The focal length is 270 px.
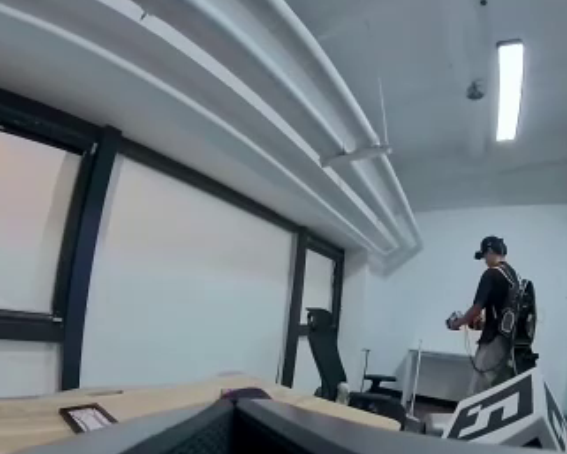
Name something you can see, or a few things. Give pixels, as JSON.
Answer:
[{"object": "person", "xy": [493, 308]}]

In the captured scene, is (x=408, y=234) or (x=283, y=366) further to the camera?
(x=408, y=234)

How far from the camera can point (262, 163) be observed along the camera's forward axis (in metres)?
1.548

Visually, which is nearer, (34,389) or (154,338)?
(34,389)

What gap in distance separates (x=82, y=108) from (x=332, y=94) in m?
1.077

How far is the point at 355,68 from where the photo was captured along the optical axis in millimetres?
2485

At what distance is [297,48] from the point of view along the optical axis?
0.949 metres

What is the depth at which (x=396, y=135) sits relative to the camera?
3437mm

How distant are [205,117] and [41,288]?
1.061m

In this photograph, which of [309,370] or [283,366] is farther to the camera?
[309,370]

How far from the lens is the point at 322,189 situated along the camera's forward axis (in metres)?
2.125

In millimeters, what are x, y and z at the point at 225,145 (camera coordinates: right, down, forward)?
(-280, -412, 1307)

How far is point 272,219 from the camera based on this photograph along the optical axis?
2.099 m

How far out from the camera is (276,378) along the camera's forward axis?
2.021 m

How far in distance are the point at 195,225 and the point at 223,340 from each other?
2.507 feet

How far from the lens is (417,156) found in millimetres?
3848

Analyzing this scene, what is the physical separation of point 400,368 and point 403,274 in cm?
124.4

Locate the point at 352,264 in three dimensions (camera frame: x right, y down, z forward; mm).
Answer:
(799, 414, 3070)
